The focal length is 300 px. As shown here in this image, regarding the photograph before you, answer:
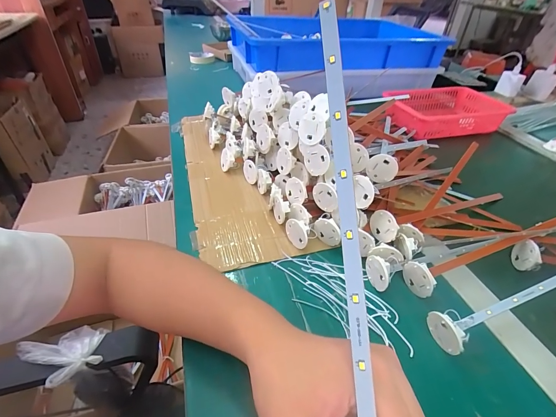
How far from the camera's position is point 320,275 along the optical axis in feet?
1.153

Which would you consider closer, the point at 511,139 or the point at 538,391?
the point at 538,391

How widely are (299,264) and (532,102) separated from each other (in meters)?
0.806

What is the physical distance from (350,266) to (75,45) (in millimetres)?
2404

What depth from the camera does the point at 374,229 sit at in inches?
14.46

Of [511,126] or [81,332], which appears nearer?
[81,332]

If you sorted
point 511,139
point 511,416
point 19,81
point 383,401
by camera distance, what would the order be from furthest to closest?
point 19,81 → point 511,139 → point 511,416 → point 383,401

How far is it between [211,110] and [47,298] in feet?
1.353

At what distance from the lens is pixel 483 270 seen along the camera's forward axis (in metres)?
0.400

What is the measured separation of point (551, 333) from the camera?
31.9 cm

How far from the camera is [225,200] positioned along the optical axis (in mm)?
454

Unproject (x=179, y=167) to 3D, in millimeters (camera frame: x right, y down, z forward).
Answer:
(-170, -71, 516)

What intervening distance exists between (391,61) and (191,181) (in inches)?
24.59

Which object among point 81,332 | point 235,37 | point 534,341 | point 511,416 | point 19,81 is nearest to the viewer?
point 511,416

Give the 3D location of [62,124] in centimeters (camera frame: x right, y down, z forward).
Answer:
(-124.1, -48.2, 172.4)

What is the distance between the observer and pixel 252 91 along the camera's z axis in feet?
1.724

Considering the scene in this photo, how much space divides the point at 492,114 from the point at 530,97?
23.8 cm

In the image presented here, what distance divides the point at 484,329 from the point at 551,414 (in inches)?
3.00

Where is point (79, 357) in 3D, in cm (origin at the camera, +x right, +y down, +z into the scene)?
(-27.6, 20.7, 41.6)

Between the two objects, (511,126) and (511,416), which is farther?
(511,126)

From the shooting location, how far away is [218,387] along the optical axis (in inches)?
10.21

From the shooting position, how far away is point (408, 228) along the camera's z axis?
1.196ft

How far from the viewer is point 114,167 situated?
3.945ft
